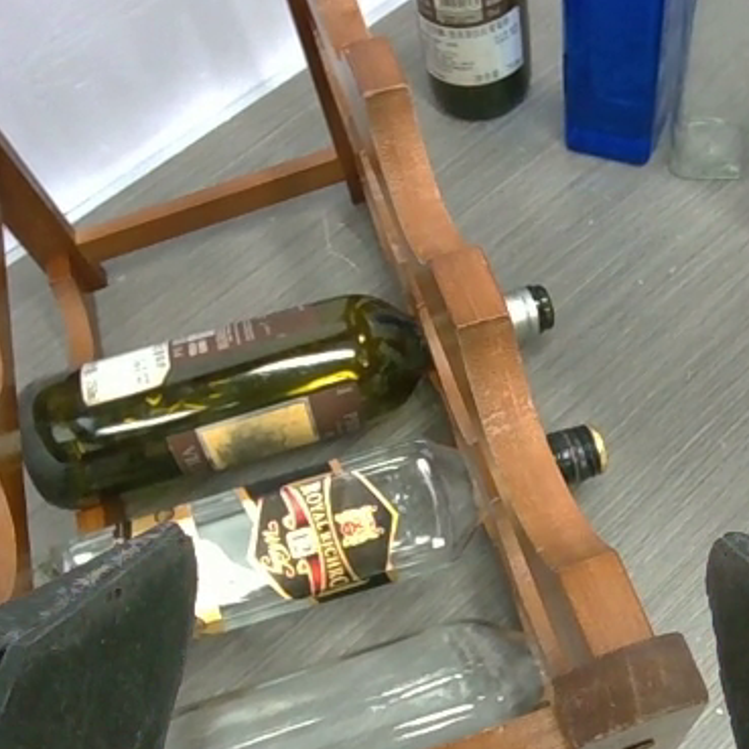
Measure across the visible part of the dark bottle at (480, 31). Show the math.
Actual span ≈ 6.8 cm
Endpoints: (421, 35), (527, 29)
Apparent span = √((527 − 421)² + (35 − 29)²) = 106 px
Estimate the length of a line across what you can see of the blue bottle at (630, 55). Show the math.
Actual span ≈ 6.9 cm
Endpoints: (565, 55), (683, 55)
Apparent span = 683 − 565 = 118 px
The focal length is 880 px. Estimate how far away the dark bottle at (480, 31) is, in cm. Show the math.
Depth = focal length × actual span / apparent span = 880 × 6.8 / 106 = 56.5 cm
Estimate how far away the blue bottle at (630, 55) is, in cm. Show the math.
Depth = focal length × actual span / apparent span = 880 × 6.9 / 118 = 51.5 cm
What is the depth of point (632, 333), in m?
0.528
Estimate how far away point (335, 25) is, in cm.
32.0
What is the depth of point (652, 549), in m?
0.464
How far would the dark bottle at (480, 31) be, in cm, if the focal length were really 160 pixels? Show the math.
Depth = focal length × actual span / apparent span = 160 × 6.8 / 106 = 10.3 cm
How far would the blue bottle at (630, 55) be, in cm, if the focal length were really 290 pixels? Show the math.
Depth = focal length × actual span / apparent span = 290 × 6.9 / 118 = 17.0 cm
